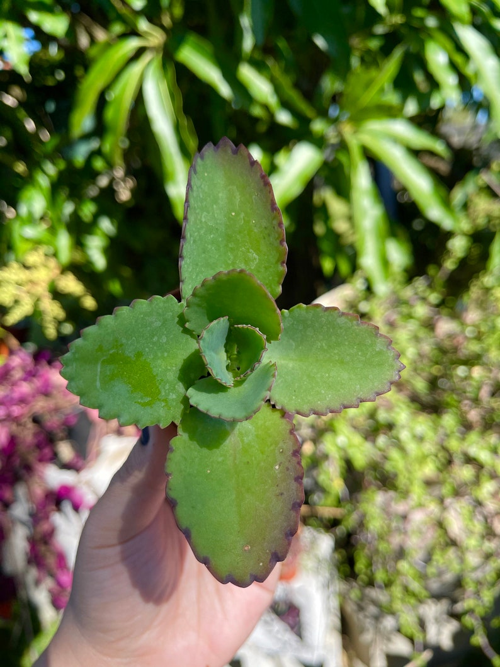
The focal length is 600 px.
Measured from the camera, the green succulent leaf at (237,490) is 24 cm away.
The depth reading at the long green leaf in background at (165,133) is 50 cm.
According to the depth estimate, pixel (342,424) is 59 cm from the camera.
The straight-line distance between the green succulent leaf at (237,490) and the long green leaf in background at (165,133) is 35 cm.
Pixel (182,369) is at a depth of 25 cm.
